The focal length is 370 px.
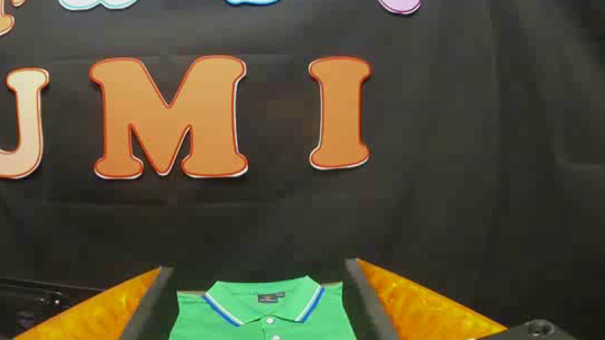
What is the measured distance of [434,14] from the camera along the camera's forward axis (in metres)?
1.002

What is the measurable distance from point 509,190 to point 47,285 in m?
1.266

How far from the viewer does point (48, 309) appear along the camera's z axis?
1.537 feet

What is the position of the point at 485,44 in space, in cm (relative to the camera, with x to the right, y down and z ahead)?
(62.8, -45.3, 105.7)

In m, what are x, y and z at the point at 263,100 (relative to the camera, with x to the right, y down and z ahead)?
(-0.095, -0.194, 0.878)

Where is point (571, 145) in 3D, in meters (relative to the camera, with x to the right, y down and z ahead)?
(0.835, -0.049, 0.908)

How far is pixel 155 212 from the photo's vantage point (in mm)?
854

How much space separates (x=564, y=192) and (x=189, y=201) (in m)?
1.093

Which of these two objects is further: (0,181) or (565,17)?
(565,17)

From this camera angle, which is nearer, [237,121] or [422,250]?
[237,121]

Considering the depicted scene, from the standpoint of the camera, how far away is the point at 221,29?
0.824 m

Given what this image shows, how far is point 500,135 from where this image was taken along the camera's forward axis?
1.100m

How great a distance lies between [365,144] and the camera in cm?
97.7

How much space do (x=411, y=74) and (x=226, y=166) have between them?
0.594 m

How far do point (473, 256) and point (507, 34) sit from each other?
0.864 m

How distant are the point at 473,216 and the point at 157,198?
95.1 cm

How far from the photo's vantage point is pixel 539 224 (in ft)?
3.292

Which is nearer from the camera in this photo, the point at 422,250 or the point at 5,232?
the point at 5,232

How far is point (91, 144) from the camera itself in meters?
0.778

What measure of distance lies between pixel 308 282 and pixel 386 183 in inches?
20.62

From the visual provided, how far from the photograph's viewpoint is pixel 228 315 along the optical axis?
46.1cm
